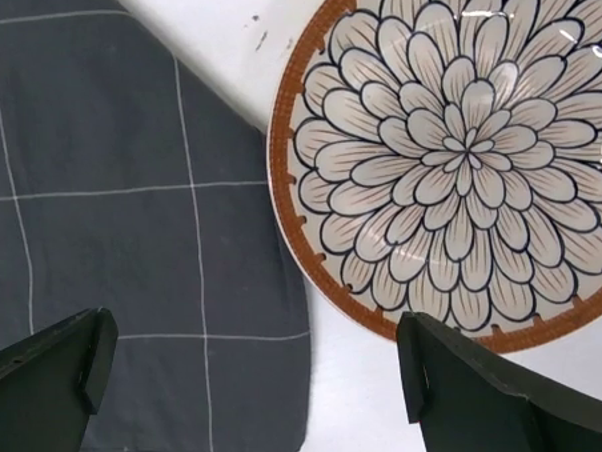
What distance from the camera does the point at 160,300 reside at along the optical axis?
0.29 metres

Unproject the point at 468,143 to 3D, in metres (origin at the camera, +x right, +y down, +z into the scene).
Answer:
(0.087, -0.043, 0.280)

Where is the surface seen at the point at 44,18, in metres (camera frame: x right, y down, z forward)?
(-0.131, -0.106, 0.265)

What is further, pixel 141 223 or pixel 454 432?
pixel 141 223

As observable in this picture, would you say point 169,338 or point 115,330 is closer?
point 115,330

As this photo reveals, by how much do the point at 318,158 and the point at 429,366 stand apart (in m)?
0.16

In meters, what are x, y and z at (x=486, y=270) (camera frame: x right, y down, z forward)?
(0.101, 0.024, 0.289)

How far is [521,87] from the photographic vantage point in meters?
0.28

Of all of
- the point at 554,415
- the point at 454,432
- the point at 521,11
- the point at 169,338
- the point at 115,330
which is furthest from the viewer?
the point at 169,338

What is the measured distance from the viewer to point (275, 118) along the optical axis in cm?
24.5

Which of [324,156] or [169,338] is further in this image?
[169,338]

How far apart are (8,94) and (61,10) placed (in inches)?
2.07

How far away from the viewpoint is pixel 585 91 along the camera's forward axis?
275 millimetres

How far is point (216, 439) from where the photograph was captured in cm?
30.8

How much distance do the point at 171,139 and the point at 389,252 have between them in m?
0.13

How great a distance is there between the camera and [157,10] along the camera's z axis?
269 millimetres

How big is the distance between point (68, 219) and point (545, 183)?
0.26 metres

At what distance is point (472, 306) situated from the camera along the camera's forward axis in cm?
28.3

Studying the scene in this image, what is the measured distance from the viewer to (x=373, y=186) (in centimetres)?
28.2

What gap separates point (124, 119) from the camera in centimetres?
27.6

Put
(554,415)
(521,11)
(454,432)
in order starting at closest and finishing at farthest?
(554,415) < (454,432) < (521,11)

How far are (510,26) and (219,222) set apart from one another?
17.9 centimetres

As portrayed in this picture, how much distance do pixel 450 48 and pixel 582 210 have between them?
0.11m
